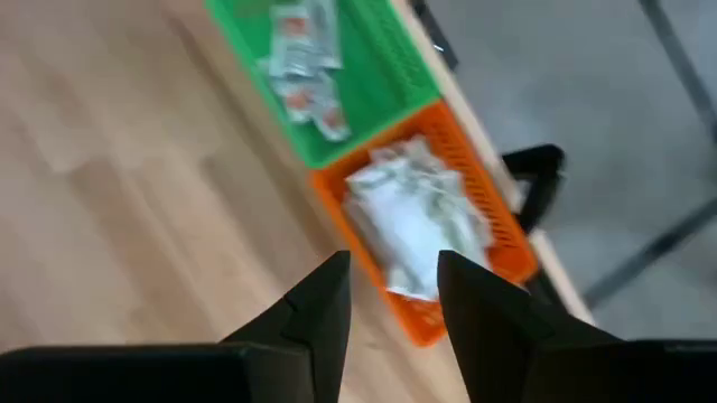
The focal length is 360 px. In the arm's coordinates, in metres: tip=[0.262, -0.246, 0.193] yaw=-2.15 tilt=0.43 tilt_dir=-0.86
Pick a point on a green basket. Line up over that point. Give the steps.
Green basket: at (370, 67)
Going straight down, the gripper lands at: (354, 239)
Offset right in the image ≈ 0.018 m
Offset up in the image ≈ 0.143 m
Image right, in the arm's axes = (cos(yaw), sin(yaw)) = (cos(-2.15), sin(-2.15)) = (-0.547, -0.837)
Image up, in the arm's axes = (-sin(yaw), cos(yaw)) = (0.837, -0.547)
Move = offset right × image right + offset up × image up = 0.018 × (-0.547, -0.837) + 0.143 × (0.837, -0.547) = (0.110, -0.093) m
New position = tip + move = (0.262, -0.246) + (0.110, -0.093) = (0.372, -0.339) m
Length of the move = √(0.110² + (-0.093)²) = 0.144 m
Lined up to begin with (within 0.02 m)? 0.144 ≥ 0.02, so no
